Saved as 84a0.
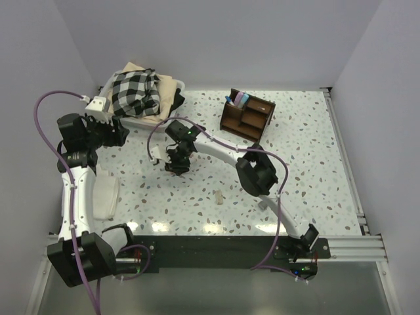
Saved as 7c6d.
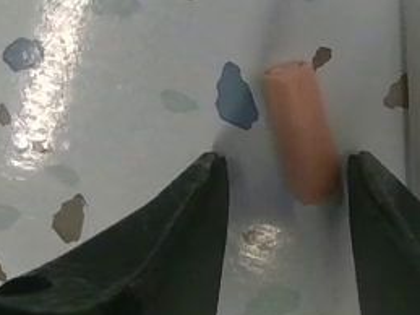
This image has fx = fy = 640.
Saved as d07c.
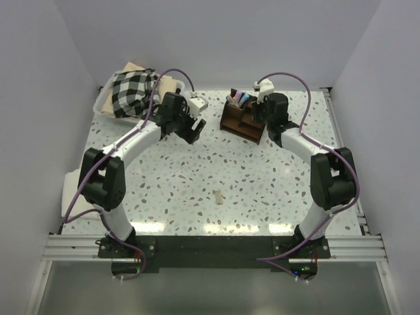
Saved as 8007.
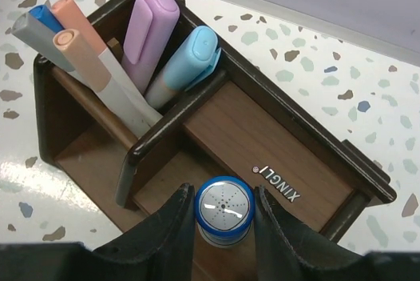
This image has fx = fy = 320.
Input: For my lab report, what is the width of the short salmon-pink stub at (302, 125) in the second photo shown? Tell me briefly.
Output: 1.4 cm
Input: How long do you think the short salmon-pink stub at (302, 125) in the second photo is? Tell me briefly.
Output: 3.6 cm.
